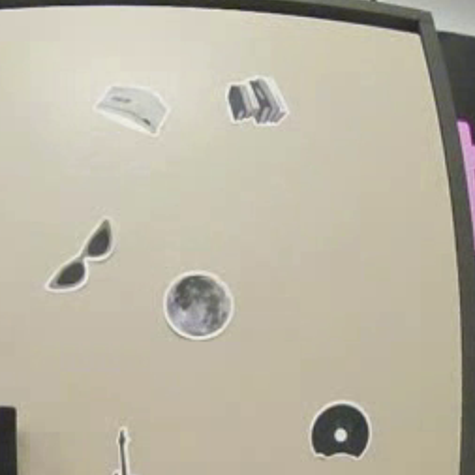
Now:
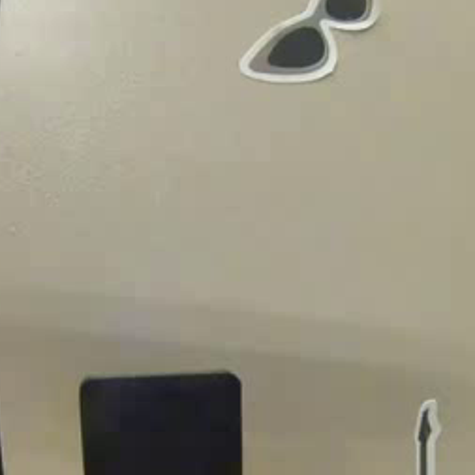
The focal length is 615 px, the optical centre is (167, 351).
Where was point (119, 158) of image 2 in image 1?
out of view
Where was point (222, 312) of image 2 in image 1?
[38, 393]
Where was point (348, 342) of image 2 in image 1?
[97, 408]
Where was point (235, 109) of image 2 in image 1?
[50, 296]
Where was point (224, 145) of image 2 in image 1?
[43, 314]
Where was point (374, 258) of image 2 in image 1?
[112, 369]
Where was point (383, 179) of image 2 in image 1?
[120, 330]
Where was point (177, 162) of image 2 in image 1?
[21, 322]
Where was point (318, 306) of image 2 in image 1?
[83, 391]
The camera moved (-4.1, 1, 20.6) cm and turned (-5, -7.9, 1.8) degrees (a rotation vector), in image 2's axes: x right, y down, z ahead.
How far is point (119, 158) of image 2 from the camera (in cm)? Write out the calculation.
Same point in image 1: out of view, so can't triangulate
Depth ~ 16.5 cm
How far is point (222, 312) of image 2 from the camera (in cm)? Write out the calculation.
Same point in image 1: (38, 393)
Lens distortion: too large to triangulate
Depth ~ 16.8 cm
